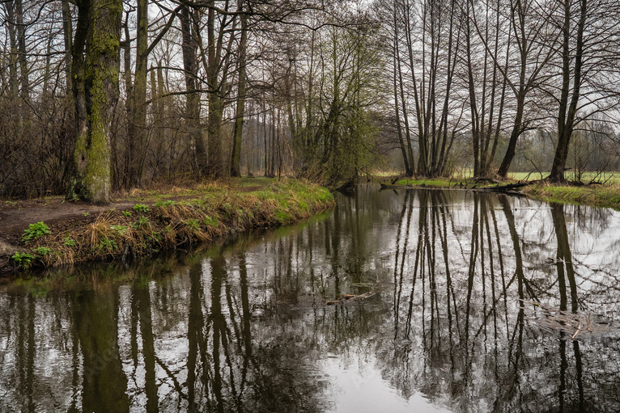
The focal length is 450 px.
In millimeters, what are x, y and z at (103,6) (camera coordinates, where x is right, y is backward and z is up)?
(-3504, -7865, 3400)

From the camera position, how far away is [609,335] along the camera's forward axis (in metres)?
3.47

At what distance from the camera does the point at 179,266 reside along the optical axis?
6571 millimetres

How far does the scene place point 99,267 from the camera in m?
6.58

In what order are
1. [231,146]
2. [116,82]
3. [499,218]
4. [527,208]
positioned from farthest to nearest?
[231,146]
[527,208]
[499,218]
[116,82]

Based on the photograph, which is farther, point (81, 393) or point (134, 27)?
point (134, 27)

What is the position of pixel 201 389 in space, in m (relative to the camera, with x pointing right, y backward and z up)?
(-0.67, -2.86, -1.13)

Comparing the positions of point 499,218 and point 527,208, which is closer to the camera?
point 499,218

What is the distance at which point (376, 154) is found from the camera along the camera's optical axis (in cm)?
2103

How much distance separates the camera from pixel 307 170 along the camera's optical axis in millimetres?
17784

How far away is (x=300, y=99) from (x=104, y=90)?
30.6ft

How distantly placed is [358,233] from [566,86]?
12.5 meters

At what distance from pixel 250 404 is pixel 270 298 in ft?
7.11

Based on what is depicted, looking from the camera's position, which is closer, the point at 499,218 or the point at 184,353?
the point at 184,353

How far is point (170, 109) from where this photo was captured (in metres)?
12.1

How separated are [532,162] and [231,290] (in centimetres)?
1833

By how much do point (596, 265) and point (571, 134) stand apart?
44.2ft

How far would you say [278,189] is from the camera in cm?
1320

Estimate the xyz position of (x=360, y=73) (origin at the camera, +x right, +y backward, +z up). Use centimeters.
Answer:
(210, -1858, 553)

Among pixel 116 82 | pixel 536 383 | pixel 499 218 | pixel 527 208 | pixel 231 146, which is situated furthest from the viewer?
pixel 231 146

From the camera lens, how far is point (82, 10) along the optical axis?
7876 mm

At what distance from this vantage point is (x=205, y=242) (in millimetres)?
8514

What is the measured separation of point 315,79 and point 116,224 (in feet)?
42.5
